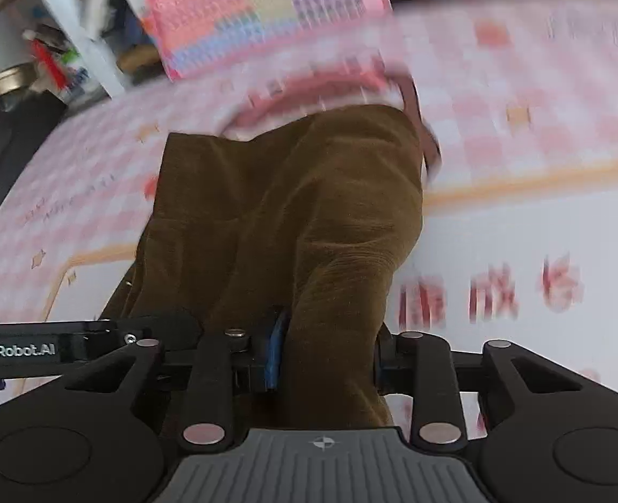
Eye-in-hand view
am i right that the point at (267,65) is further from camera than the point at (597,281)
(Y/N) Y
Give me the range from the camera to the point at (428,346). 9.1cm
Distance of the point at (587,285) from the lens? 17.1cm
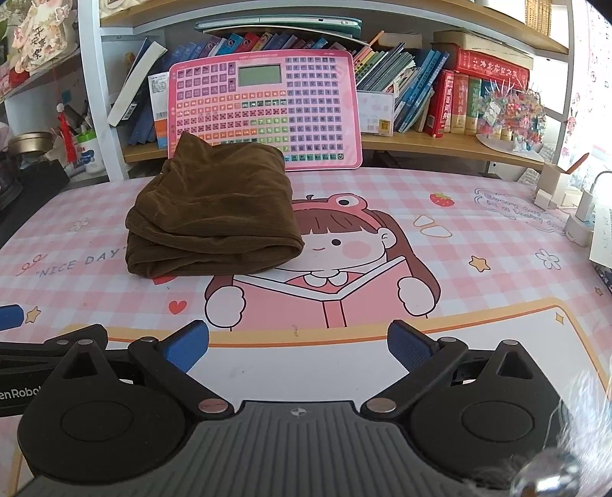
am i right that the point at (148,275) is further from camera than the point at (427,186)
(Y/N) N
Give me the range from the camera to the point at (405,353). 10.3cm
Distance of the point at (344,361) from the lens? 18.4cm
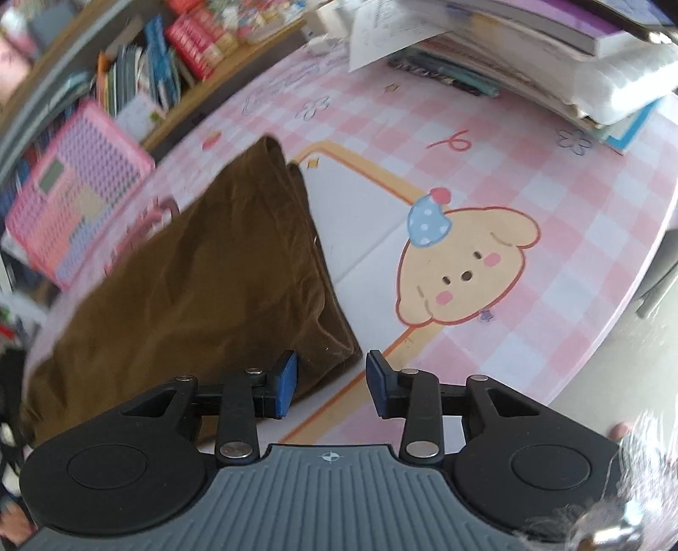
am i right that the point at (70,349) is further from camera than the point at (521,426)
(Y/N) Y
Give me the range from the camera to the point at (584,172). 16.1cm
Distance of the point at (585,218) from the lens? 15.1cm
